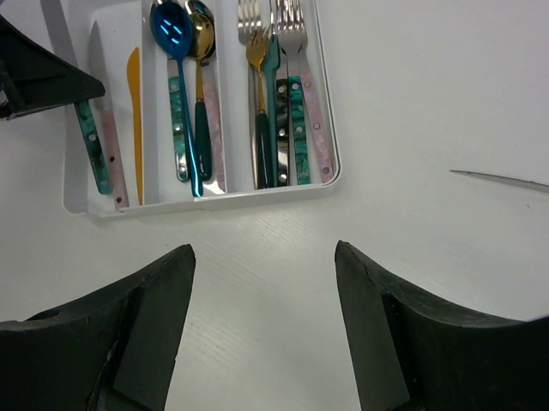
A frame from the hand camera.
If a person looks straight into the lens, is the blue spoon seen at (170, 21) on their right side relative to the blade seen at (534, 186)?
Answer:
yes
In the camera image, does the gold spoon seen at (204, 33) fail to be on the gripper's right?
Answer:
yes
Suppose the arm on whichever side of the frame is closer handles the blue spoon seen at (170, 21). Is that the left-side arm?
Answer:
yes
Would sliding the gold spoon seen at (204, 33) rightward in the image start closing the horizontal gap to the blade?
Answer:
yes
If the photo were rotated 90 degrees clockwise, which would be further left: the gold spoon seen at (204, 33) or the blade?
Answer:
the blade
